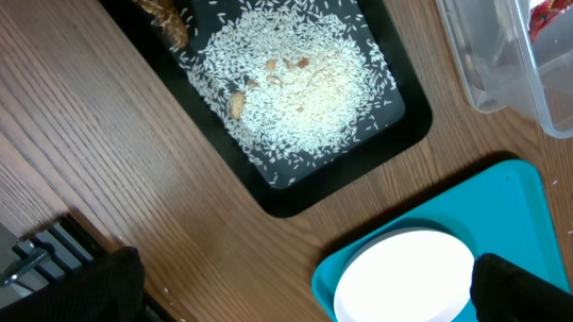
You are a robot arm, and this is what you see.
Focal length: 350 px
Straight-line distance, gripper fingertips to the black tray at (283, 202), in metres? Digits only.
0.272

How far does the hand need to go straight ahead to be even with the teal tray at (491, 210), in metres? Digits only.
0.281

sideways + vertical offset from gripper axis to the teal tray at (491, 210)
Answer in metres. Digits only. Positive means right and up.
[+0.228, -0.193]

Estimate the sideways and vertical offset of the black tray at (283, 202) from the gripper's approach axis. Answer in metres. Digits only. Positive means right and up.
[-0.028, -0.143]

